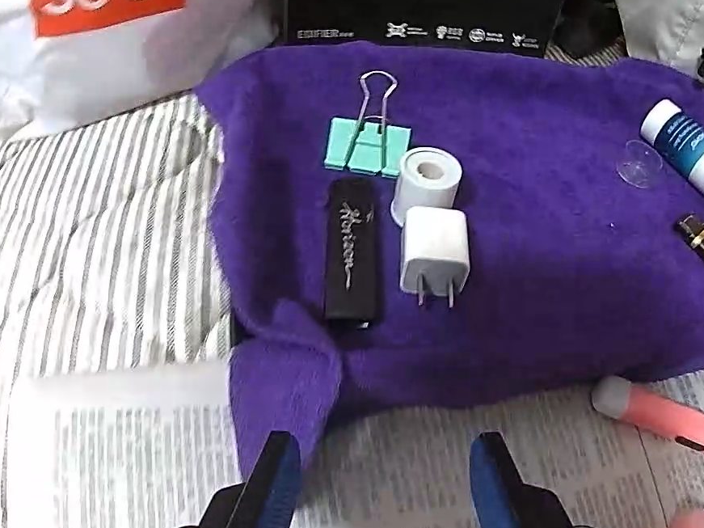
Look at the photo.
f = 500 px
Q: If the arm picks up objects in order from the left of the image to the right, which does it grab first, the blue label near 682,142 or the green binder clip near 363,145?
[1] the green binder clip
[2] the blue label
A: 1
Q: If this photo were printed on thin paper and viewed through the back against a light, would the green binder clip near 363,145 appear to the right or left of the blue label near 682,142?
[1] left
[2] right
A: 2
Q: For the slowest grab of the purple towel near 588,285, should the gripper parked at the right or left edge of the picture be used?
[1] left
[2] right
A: 1
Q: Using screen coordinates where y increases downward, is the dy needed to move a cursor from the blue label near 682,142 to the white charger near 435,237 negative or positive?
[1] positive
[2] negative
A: 1
